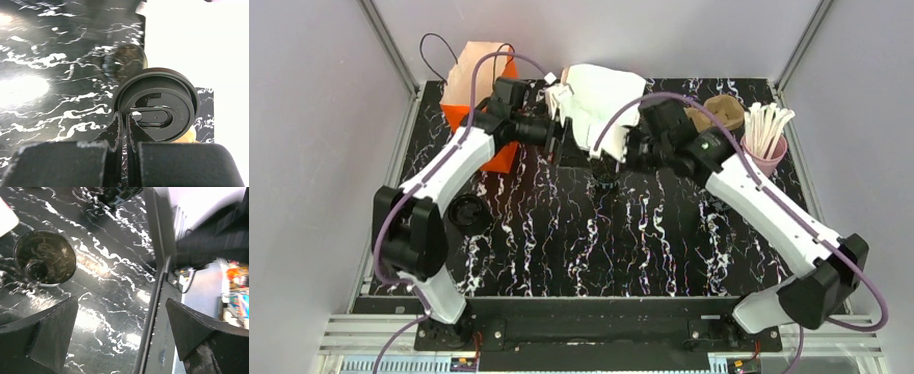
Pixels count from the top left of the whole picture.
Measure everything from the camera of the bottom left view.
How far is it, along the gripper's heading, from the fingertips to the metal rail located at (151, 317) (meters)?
0.143 m forward.

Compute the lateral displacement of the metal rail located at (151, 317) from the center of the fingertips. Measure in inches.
I'd say 3.3 in right.

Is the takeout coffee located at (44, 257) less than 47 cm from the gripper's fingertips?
Yes

